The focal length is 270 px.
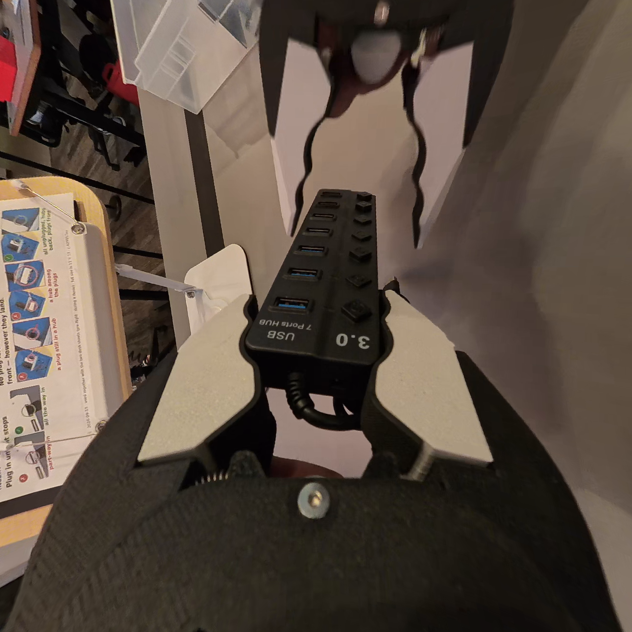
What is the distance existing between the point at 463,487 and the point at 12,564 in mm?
4270

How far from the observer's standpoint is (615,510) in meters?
0.181

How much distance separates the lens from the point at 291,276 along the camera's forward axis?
117 millimetres

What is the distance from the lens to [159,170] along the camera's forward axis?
1.692ft

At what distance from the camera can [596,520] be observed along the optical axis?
0.186 meters

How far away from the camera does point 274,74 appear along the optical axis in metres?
0.132

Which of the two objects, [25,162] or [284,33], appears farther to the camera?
[25,162]

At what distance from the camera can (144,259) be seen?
7.514 ft

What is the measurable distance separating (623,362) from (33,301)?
482mm

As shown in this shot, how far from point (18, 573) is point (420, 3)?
14.356 feet

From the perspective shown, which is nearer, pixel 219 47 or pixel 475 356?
pixel 475 356

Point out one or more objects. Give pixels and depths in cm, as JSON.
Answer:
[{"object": "pale table", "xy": [513, 239], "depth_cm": 20.8}, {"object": "black USB hub", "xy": [328, 273], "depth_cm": 11.9}]

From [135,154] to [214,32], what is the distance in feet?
8.356

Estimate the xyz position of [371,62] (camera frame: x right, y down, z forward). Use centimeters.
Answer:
(2.9, -13.5, 14.2)

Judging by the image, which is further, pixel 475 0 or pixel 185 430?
pixel 475 0

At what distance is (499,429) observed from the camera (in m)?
0.065

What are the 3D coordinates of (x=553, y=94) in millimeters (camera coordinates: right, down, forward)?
(172, -160, 192)

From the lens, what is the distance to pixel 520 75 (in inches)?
7.96
